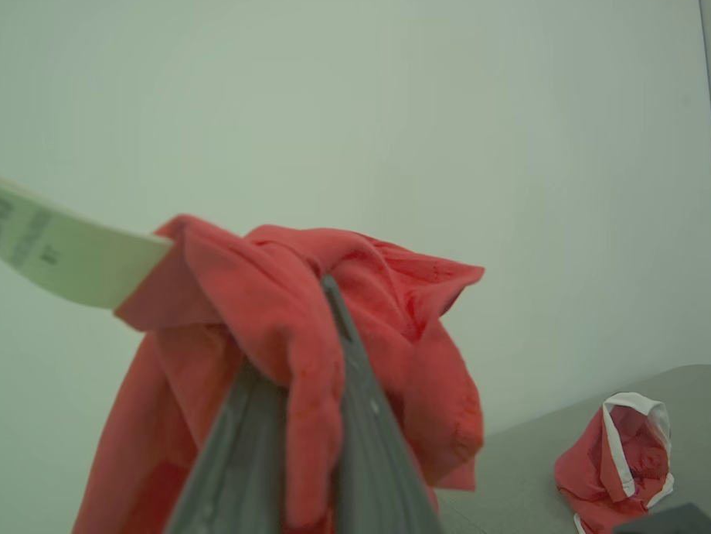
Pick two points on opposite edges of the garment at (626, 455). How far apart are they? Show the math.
Real span: about 16.7 cm
Endpoints: (560, 490), (670, 434)
Span in pixels = sqrt((670 - 560)^2 + (490 - 434)^2) = 123 px
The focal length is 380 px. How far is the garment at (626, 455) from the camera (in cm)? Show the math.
Distance = focal length * real span / span in pixels = 380 * 16.7 / 123 = 51.6 cm
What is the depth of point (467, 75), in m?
0.759
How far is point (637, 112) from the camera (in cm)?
90.7
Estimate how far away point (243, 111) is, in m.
0.616
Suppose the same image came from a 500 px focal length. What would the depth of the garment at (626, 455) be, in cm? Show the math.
Distance = focal length * real span / span in pixels = 500 * 16.7 / 123 = 67.9 cm
